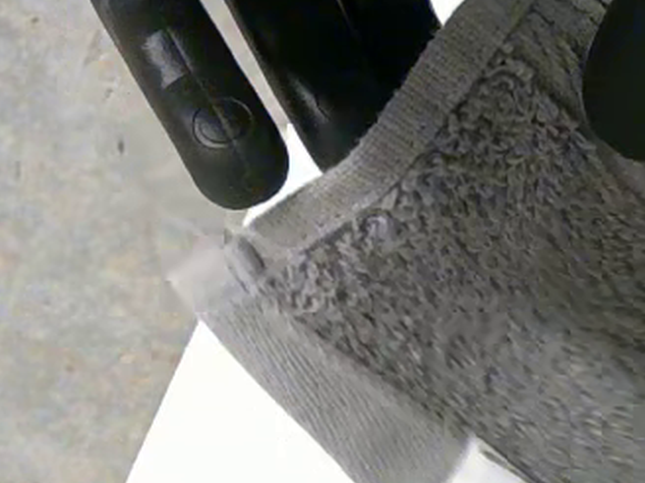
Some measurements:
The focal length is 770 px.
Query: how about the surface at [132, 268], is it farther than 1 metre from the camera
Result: no
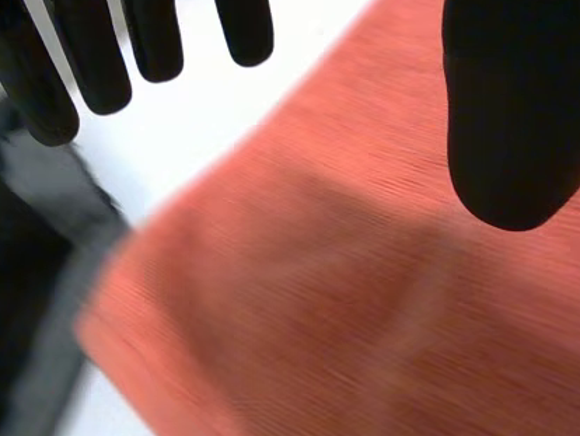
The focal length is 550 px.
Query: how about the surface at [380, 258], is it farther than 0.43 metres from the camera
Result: no
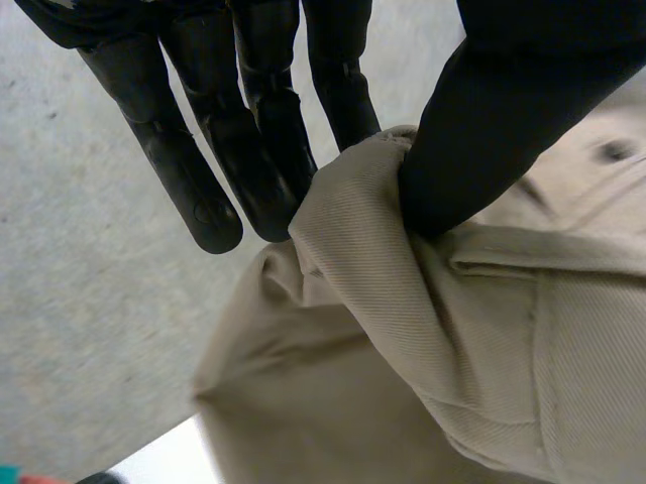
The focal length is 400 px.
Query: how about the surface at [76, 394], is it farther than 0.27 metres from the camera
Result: yes
